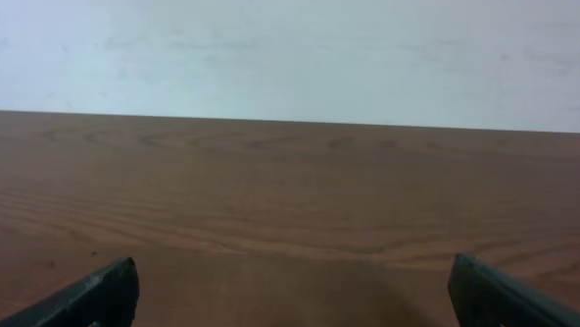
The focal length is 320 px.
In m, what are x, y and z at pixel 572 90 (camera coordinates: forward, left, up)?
(0.531, -0.478, 0.122)

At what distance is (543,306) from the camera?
2.48 inches

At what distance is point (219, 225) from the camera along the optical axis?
0.362 meters

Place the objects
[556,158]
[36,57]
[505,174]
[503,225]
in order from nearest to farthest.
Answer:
[503,225] → [505,174] → [556,158] → [36,57]

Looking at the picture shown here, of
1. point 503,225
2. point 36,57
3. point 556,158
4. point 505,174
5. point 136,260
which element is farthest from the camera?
point 36,57

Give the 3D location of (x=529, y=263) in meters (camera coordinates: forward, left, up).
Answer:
(0.309, -0.236, -0.099)

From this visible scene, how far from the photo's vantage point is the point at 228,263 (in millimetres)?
313

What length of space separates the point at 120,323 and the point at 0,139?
66.5 centimetres

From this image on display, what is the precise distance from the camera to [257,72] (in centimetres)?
57.4

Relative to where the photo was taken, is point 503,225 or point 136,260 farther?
point 503,225

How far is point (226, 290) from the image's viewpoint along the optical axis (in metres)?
0.287

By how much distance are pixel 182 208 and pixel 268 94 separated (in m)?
0.288

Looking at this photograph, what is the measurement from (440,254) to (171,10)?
1.800 feet

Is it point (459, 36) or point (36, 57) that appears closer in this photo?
point (459, 36)

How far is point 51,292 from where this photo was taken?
28.6 cm

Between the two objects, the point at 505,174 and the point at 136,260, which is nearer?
the point at 136,260

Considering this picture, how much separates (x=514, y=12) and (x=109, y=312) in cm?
63.0

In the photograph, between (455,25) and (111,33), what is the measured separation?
59.4 cm

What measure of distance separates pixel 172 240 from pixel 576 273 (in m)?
0.403

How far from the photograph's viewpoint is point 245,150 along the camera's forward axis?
0.511 meters

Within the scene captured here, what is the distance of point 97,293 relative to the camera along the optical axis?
0.076 meters

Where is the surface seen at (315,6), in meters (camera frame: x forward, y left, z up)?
(0.513, -0.042, 0.253)

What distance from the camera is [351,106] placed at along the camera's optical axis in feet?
1.915
